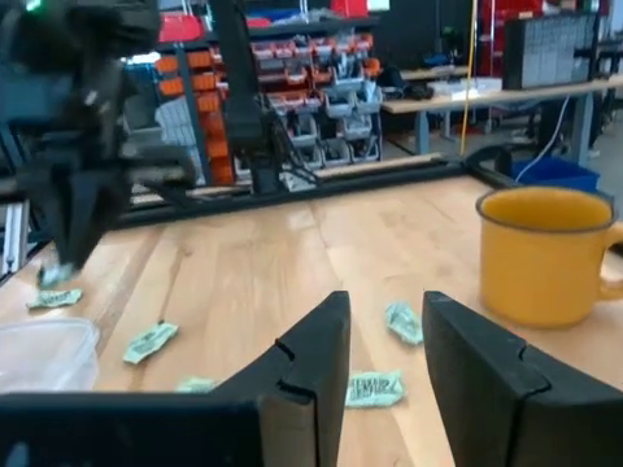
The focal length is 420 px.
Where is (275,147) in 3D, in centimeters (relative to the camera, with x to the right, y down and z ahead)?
(-5.8, -14.3, 70.6)

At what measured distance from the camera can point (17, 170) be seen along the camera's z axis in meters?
0.34

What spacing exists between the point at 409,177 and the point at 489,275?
41.4cm

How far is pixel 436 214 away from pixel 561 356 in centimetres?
31.5

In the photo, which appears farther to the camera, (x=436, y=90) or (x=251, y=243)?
(x=436, y=90)

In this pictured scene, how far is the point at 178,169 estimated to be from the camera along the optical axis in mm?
352

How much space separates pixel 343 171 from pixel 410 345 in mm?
538

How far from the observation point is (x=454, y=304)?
0.09 meters

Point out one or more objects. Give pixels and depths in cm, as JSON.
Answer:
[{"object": "gap plainly", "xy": [383, 340], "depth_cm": 35.7}]

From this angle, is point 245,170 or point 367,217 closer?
point 367,217

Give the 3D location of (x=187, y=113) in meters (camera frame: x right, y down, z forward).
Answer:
(-0.841, -0.822, 2.947)

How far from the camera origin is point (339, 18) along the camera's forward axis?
2.34 meters

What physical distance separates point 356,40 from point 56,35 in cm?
225.8

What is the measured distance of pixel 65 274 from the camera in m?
0.34

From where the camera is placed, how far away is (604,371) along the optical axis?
0.29 meters

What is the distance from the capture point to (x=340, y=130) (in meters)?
2.55

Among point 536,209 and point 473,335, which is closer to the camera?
point 473,335

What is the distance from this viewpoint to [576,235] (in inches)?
11.68
